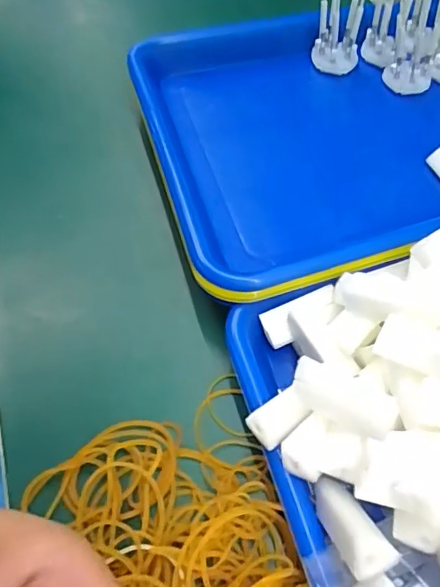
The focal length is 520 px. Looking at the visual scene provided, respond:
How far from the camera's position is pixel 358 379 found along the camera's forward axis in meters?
0.258

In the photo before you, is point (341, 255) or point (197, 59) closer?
point (341, 255)

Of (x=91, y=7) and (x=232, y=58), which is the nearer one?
(x=232, y=58)

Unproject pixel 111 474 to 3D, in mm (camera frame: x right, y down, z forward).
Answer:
(-49, 84, 265)

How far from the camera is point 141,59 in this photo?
40.0 centimetres

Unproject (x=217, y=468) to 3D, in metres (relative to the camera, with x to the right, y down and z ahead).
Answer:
(0.001, 0.086, 0.272)

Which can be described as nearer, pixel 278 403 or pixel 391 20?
pixel 278 403

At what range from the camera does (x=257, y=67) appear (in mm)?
420

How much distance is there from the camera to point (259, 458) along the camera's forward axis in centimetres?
27.2

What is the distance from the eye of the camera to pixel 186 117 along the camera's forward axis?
1.275 ft

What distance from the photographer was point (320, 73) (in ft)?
1.374

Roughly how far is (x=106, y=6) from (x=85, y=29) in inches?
1.59

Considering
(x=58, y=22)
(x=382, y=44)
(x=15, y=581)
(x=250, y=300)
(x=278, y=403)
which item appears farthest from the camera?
(x=58, y=22)

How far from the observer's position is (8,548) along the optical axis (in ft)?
0.609

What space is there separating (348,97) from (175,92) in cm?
14.1

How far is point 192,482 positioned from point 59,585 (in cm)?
9.4

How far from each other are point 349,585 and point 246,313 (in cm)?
13.4

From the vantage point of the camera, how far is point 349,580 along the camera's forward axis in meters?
0.203

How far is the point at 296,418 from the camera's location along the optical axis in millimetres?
237

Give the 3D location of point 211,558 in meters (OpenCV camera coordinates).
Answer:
(-0.001, 0.115, 0.241)

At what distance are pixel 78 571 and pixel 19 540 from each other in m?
0.021

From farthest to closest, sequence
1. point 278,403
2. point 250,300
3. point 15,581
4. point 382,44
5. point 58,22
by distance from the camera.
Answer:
point 58,22, point 382,44, point 250,300, point 278,403, point 15,581

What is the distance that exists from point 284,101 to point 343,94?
0.051 m
